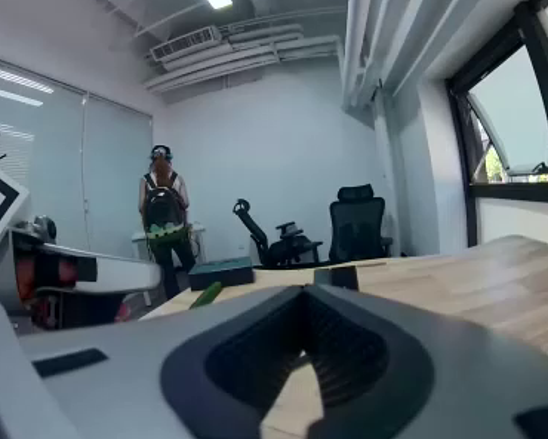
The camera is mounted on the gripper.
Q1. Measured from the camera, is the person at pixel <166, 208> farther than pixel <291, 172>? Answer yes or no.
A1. No.

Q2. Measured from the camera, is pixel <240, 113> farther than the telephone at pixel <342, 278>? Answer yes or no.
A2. Yes.

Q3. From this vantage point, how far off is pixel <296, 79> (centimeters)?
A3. Looks like 247.4 centimeters.

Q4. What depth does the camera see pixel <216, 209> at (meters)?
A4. About 2.973 meters.

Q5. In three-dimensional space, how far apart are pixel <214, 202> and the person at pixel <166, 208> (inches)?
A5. Estimated: 49.5 inches.

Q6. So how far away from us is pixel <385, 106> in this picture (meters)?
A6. 1.937 meters.

